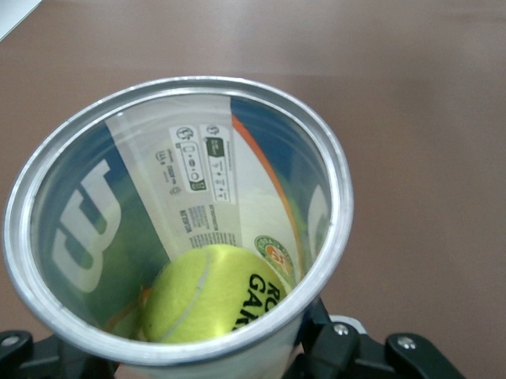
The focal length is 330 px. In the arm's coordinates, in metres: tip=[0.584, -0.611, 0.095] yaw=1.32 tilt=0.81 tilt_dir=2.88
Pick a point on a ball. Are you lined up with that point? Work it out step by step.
Ball: at (207, 300)
Going straight down, the gripper lands at: (218, 304)
Error right in the image ≈ -0.003 m
Error up in the image ≈ -0.009 m
Image right, in the arm's axes = (cos(yaw), sin(yaw)) = (cos(1.32), sin(1.32)) = (0.248, 0.969)
Image up, in the arm's axes = (-sin(yaw), cos(yaw)) = (-0.969, 0.248)
Move = error right · image right + error up · image up = -0.003 · (0.248, 0.969) + (-0.009) · (-0.969, 0.248) = (0.008, -0.005) m
New position = tip + move = (0.584, -0.611) + (0.008, -0.005) = (0.592, -0.616) m
Distance to move = √(0.008² + (-0.005)²) = 0.009 m
Lined up (within 0.02 m)? 0.009 < 0.02, so yes
